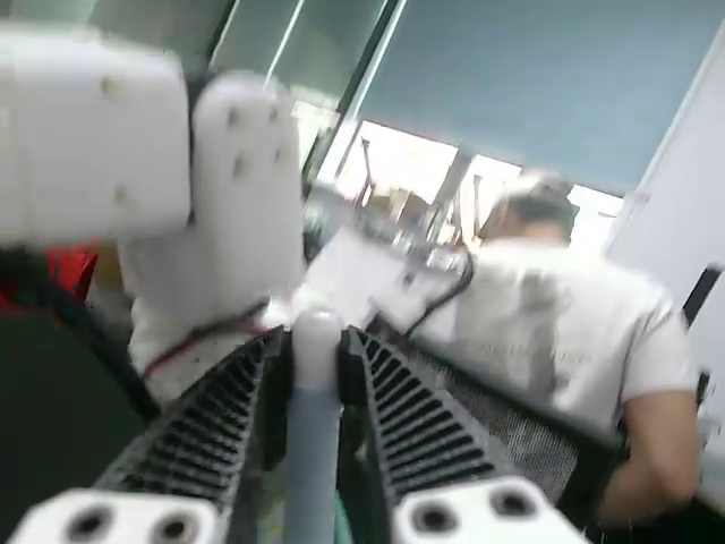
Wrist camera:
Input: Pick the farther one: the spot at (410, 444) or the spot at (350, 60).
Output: spot at (350, 60)
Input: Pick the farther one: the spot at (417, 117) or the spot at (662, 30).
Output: spot at (417, 117)
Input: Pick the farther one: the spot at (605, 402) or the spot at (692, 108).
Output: spot at (692, 108)
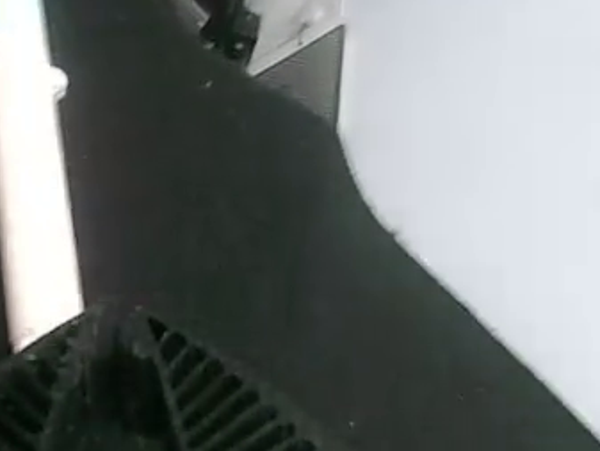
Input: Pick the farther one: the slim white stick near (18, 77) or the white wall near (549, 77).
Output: white wall
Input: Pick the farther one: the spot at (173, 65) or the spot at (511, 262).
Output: spot at (511, 262)
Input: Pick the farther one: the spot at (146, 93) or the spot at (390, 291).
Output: spot at (390, 291)
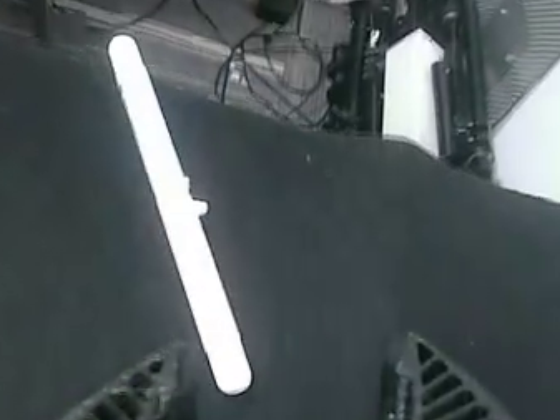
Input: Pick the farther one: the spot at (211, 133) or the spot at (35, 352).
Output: spot at (211, 133)
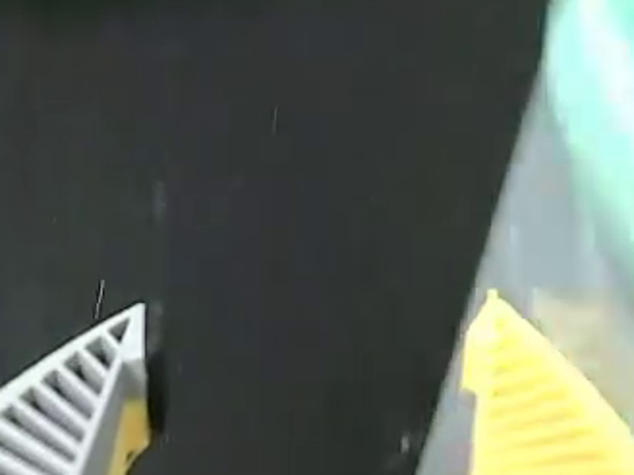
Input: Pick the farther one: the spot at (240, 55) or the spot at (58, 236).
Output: spot at (240, 55)
